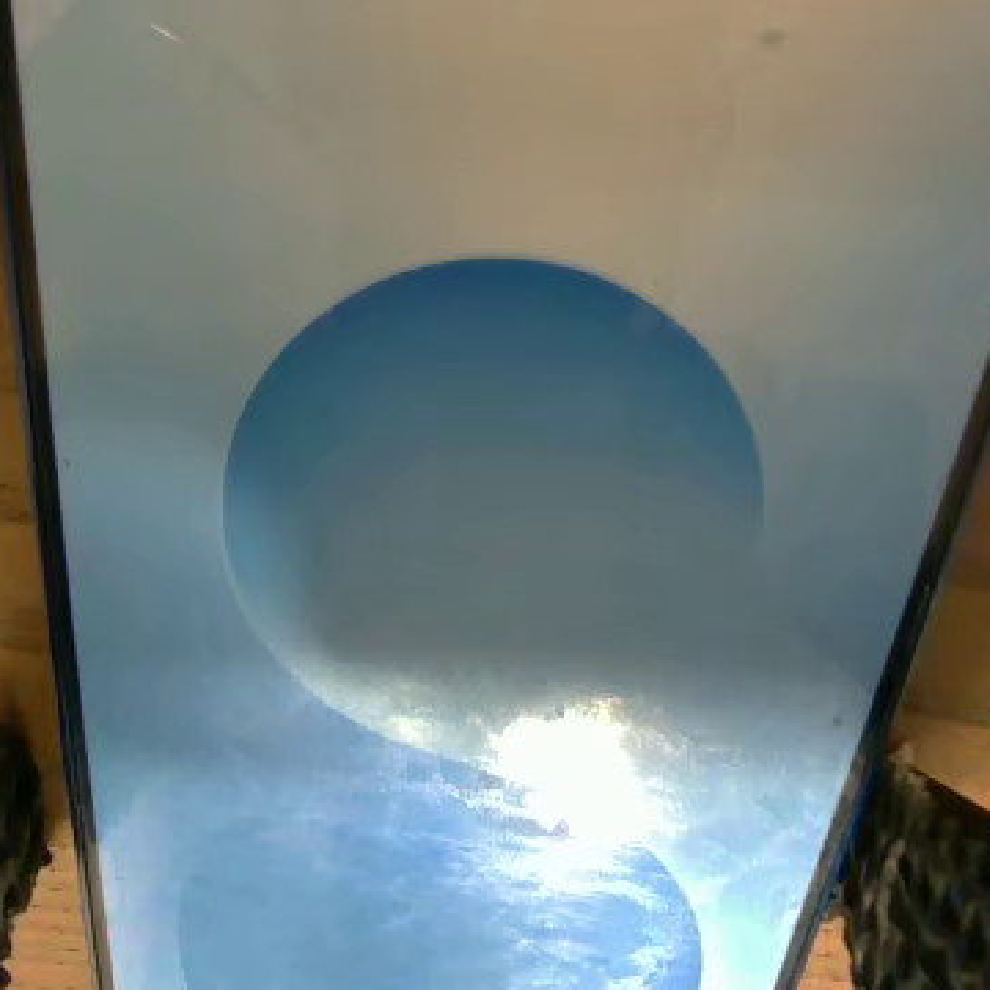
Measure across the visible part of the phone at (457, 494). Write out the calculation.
Actual size ≈ 8.1 cm
Opposite edges: (37, 494), (963, 494)
Size in the image = 963 - 37 = 926 px
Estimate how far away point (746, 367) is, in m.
0.070
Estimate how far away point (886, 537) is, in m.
0.077
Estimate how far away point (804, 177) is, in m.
0.064
